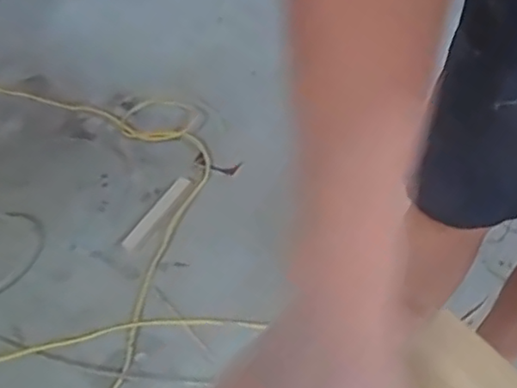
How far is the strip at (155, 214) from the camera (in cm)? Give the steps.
Endpoints: (187, 178), (124, 249)
Actual span ≈ 20.0 cm
Span in the image = √((187 − 124)² + (249 − 178)²) = 95 px
Focal length ≈ 620 px
Distance = focal length × actual span / span in the image = 620 × 20.0 / 95 = 130.5 cm
